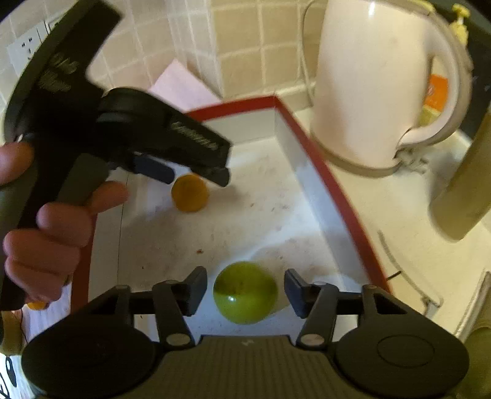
Confirm or deny: the round green fruit at x=244, y=290 is wider than 0.7 inches.
Yes

